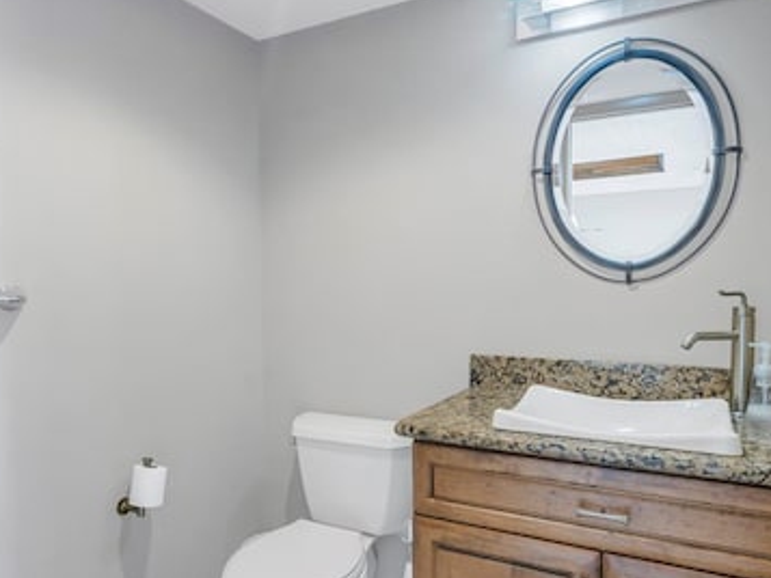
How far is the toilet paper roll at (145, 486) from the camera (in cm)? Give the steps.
Edges: (144, 464), (144, 509)
Physical size ≈ 12.9 cm
Size in the image = 509 - 464 = 45 px
Focal length ≈ 610 px
Depth = focal length · physical size / size in the image = 610 · 12.9 / 45 = 174.9 cm
